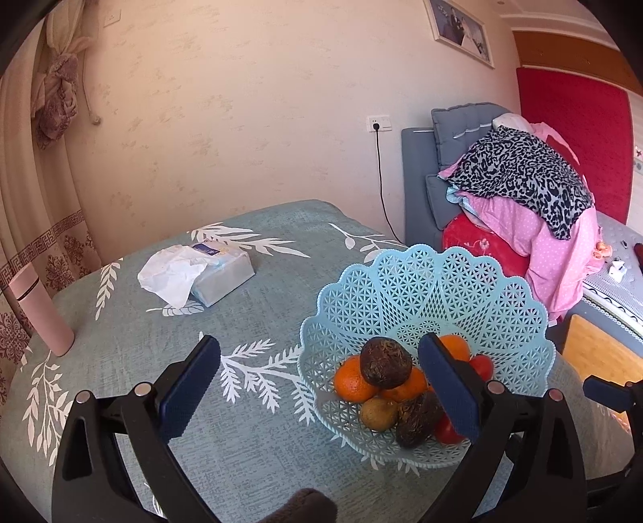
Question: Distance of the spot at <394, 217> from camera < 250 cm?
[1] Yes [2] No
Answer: 1

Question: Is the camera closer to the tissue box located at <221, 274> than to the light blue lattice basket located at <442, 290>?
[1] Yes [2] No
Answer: 2

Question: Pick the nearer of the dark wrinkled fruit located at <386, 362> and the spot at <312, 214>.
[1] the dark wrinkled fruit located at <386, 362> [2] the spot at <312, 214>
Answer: 1

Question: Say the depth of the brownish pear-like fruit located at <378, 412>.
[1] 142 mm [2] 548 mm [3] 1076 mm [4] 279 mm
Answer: 1

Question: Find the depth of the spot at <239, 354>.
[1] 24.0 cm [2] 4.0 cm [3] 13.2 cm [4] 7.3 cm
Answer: 1

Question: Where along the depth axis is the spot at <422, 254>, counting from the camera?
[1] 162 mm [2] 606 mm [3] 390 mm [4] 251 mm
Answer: 4

